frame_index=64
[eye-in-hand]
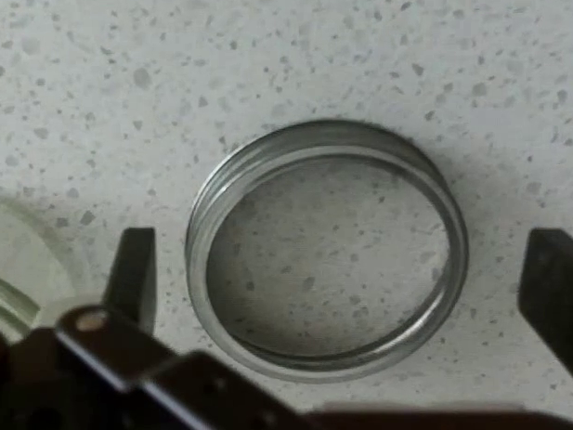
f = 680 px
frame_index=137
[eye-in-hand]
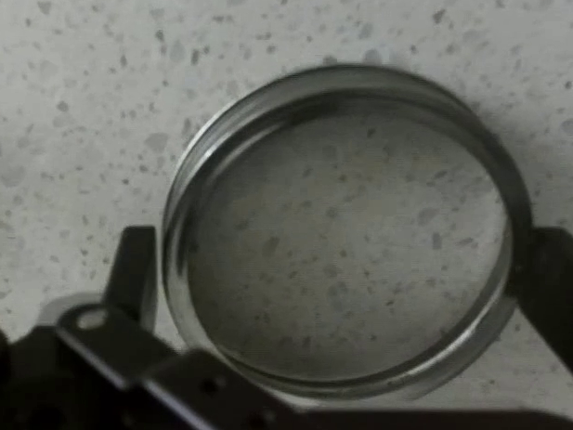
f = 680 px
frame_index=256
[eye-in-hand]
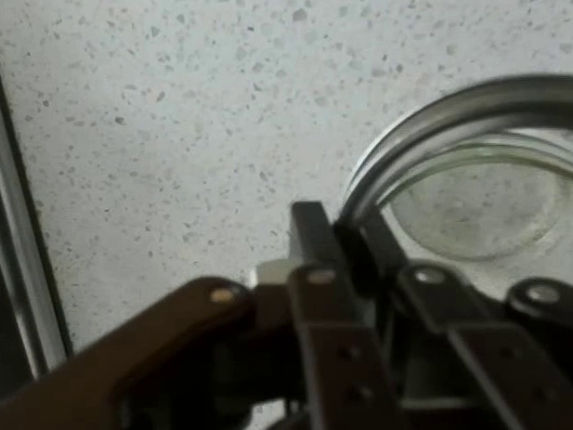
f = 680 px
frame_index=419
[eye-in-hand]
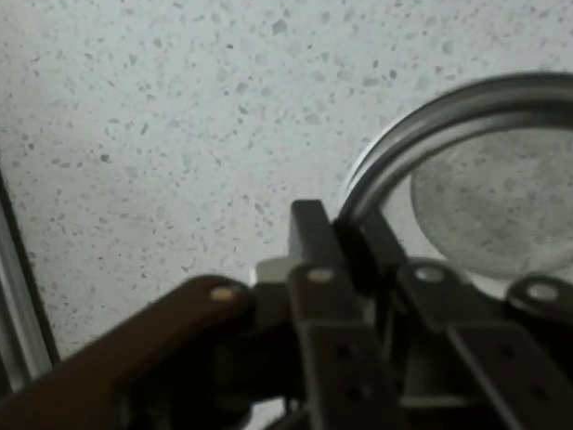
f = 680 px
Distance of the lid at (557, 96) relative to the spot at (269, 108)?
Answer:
Around 10.3cm
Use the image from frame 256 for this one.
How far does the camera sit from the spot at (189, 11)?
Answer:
Around 25.5cm
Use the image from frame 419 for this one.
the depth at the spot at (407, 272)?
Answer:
Around 13.5cm
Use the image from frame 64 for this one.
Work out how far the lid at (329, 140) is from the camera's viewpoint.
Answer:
Around 20.2cm
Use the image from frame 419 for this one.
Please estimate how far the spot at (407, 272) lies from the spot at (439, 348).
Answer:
Around 2.5cm
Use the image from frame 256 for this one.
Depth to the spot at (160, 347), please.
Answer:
Around 10.5cm
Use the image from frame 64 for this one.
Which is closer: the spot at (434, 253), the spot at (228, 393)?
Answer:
The spot at (228, 393)
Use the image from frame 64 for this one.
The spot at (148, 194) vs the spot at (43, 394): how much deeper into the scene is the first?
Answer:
Around 10.0cm
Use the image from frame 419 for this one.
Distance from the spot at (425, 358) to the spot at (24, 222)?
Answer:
Around 21.8cm
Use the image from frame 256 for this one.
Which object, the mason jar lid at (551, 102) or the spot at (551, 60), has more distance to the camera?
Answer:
The spot at (551, 60)
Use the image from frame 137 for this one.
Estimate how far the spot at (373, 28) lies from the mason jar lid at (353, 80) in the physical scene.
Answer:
Around 1.3cm
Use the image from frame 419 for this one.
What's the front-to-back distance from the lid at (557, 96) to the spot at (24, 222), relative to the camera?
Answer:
Around 12.1cm
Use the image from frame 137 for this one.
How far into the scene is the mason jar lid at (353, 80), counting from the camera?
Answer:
Around 15.3cm
